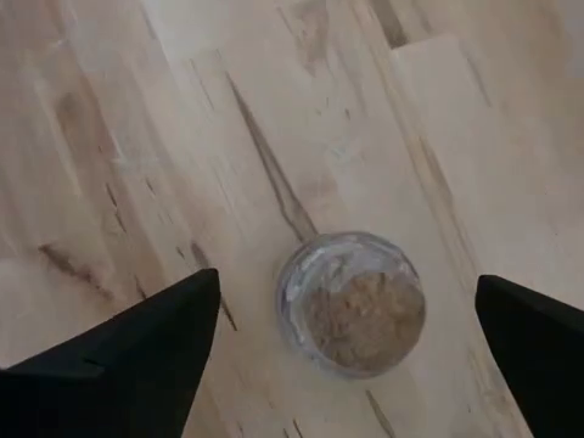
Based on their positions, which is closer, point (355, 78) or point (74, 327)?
point (74, 327)

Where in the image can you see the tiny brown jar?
[351,304]

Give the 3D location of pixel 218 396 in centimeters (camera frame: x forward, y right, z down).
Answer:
(14.4, -2.7, 6.5)

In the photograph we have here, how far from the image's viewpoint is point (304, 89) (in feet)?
0.531

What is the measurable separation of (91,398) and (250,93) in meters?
0.128

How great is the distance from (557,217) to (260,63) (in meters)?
0.147

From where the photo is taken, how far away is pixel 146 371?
0.229 feet

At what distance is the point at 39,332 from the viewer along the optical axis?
140mm

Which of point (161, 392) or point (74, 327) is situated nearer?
point (161, 392)

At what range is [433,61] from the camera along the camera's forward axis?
17.1 centimetres

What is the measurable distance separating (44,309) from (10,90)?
0.080 meters

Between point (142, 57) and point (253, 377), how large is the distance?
12.9 cm

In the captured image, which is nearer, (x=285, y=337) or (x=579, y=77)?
(x=285, y=337)

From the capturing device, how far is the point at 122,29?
15.5 centimetres

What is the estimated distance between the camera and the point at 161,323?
0.074 meters

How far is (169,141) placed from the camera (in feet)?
0.501

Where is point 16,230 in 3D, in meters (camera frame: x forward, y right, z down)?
(0.143, -0.097, 0.004)

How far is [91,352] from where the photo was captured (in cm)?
6.3
